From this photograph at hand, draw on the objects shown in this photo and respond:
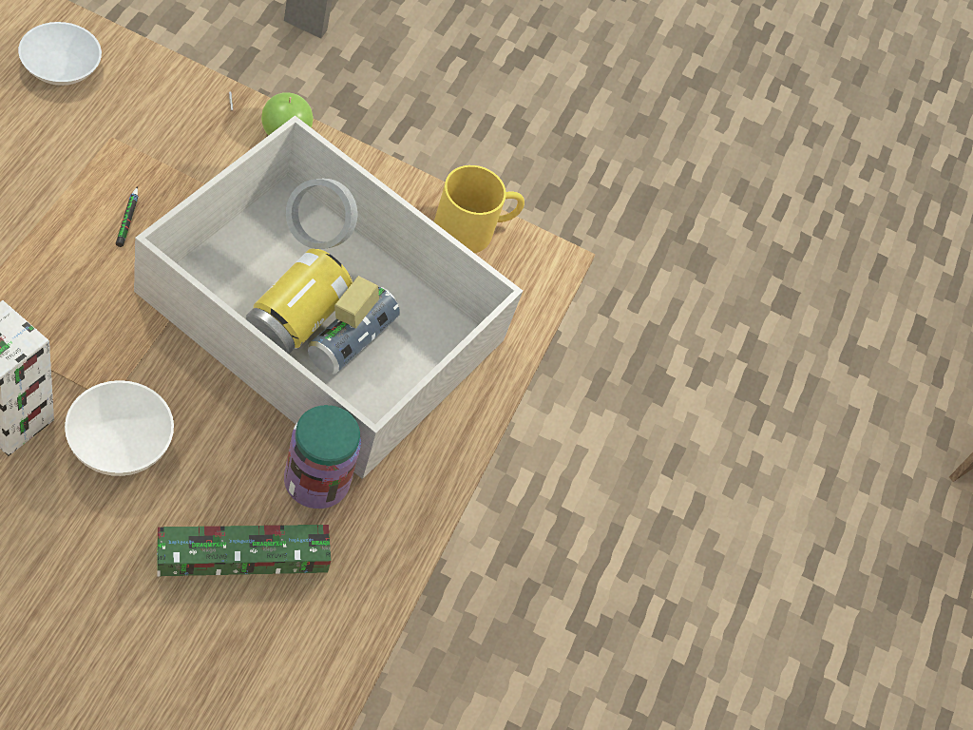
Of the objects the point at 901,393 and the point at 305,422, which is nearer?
the point at 305,422

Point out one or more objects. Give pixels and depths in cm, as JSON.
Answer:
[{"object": "jar", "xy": [322, 456], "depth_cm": 181.8}]

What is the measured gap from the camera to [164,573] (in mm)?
1826

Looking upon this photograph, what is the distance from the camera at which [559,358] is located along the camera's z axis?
320.0cm

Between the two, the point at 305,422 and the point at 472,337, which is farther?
the point at 472,337

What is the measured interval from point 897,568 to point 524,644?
0.81 m

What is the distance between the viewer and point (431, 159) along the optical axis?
3.42 meters

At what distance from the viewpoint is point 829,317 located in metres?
3.41

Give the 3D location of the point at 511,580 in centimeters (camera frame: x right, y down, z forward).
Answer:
(4.8, 40.7, 290.7)

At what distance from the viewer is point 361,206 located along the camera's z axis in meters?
2.11

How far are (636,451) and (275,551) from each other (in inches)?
54.91

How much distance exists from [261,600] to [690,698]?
124.7 centimetres

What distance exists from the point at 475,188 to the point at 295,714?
0.80m

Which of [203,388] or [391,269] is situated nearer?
[203,388]

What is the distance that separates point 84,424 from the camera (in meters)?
1.90

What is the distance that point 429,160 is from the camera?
11.199 feet

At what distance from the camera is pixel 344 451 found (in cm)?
182.8

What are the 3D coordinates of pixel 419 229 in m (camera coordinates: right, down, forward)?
(-0.090, -0.181, 2.060)
